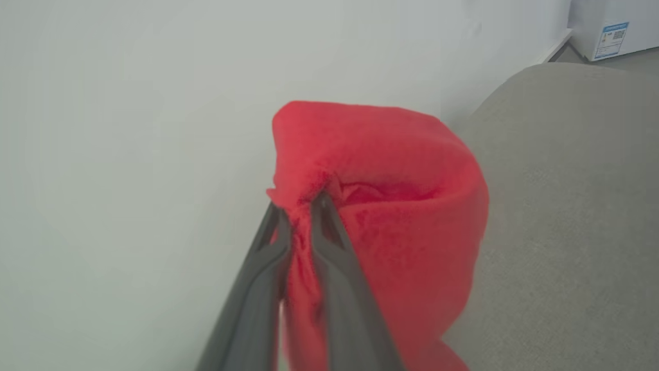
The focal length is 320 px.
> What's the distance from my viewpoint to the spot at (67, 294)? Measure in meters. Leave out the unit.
0.433
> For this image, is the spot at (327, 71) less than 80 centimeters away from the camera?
Yes.
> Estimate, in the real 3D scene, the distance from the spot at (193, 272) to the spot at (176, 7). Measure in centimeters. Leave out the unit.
40.8
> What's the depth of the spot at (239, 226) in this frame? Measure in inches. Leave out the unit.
21.3
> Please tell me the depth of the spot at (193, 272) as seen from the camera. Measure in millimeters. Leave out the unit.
535
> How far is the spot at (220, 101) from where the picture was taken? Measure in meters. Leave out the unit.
0.427
